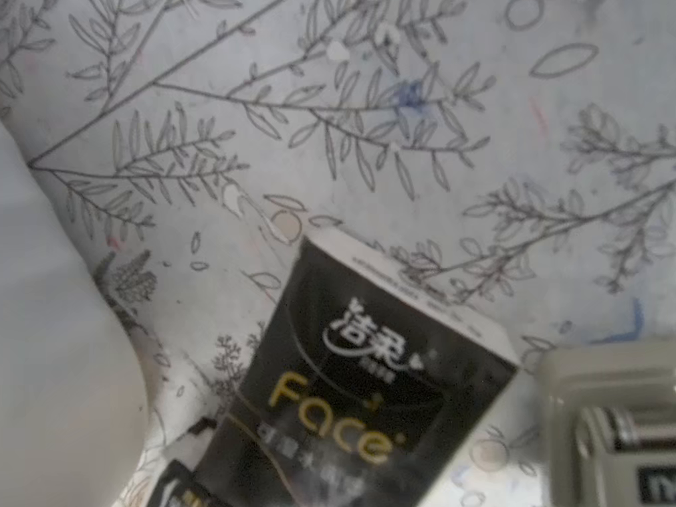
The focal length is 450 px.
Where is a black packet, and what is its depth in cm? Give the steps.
Location: (378, 370)
Edge pixels: (256, 350), (444, 465)
Apparent size = sqrt((444 - 256)^2 + (465 - 350)^2) = 220 px
Actual size: about 4.4 cm
Depth = focal length * actual size / apparent size = 450 * 4.4 / 220 = 9.0 cm
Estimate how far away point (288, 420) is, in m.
0.092
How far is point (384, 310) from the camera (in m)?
0.082
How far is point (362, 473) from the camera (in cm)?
9.3
